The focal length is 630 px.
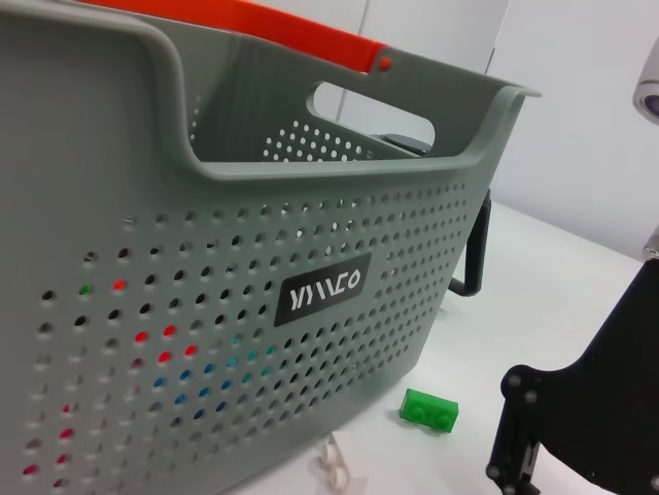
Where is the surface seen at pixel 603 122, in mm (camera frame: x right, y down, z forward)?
(388, -180, 875)

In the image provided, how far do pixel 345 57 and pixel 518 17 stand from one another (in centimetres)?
55.7

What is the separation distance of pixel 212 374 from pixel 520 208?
0.815 meters

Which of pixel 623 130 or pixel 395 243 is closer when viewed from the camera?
pixel 395 243

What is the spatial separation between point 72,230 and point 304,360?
13.4cm

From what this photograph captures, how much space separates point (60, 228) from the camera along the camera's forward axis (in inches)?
6.34

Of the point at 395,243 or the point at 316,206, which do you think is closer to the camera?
the point at 316,206

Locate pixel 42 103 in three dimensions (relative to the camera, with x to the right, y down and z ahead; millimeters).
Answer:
(-63, -33, 142)

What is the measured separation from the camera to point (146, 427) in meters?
0.217

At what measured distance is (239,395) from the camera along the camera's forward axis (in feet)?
0.812

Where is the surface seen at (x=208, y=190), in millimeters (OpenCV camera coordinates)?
(-34, -18, 187)

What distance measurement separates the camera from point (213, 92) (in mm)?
485

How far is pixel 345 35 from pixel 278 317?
27.9cm

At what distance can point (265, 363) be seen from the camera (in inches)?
9.88

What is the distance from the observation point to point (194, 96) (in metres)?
0.476

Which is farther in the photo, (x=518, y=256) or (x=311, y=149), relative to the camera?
(x=518, y=256)

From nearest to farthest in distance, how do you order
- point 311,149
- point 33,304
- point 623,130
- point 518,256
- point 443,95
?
point 33,304, point 443,95, point 311,149, point 518,256, point 623,130

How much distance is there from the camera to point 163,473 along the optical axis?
9.27 inches

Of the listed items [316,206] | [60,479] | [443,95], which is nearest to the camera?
[60,479]

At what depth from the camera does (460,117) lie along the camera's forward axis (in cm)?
40.3

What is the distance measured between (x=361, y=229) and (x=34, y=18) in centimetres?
15.9

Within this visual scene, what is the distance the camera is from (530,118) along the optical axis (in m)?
0.926

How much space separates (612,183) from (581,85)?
0.470 ft
